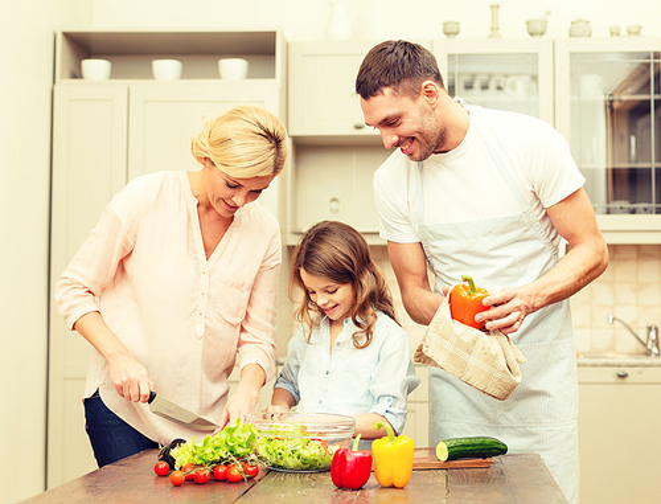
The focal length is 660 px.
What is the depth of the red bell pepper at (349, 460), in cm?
115.6
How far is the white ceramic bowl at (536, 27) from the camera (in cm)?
317.2
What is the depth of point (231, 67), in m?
3.11
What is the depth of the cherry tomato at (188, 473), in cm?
121.5
